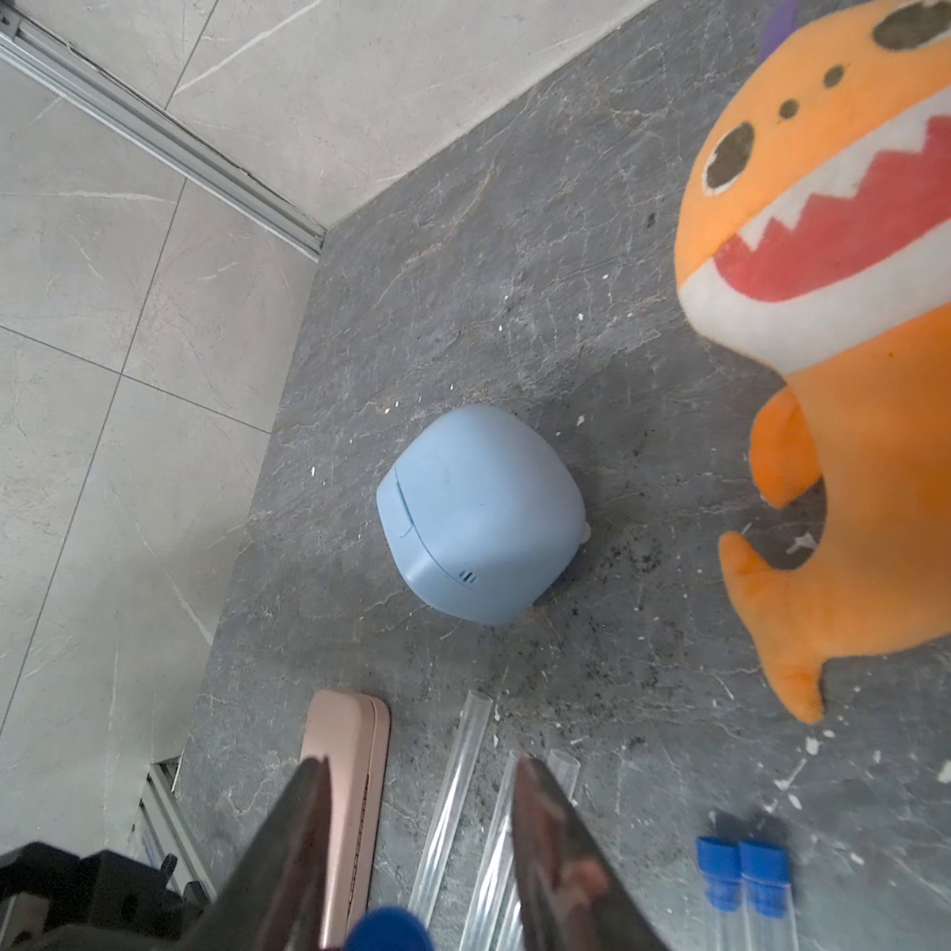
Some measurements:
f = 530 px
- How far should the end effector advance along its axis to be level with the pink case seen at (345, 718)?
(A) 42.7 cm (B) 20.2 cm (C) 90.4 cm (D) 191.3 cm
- B
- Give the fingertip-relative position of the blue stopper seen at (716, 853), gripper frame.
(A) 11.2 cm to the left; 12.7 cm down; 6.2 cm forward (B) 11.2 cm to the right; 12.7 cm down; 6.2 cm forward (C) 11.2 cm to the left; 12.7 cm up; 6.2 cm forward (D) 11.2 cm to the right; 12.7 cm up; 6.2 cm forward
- B
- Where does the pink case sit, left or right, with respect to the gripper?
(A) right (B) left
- B
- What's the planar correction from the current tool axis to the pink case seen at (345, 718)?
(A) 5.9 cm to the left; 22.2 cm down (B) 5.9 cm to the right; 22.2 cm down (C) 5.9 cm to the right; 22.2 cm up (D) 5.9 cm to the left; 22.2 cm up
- A
